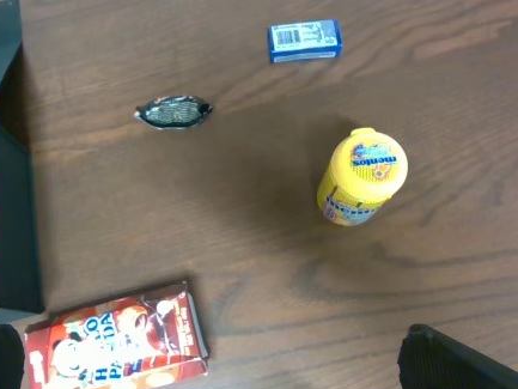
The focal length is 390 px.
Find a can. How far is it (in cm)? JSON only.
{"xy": [365, 175], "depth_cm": 29.2}
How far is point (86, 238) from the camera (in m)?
0.393
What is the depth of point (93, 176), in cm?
41.6
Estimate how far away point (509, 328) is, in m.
0.332
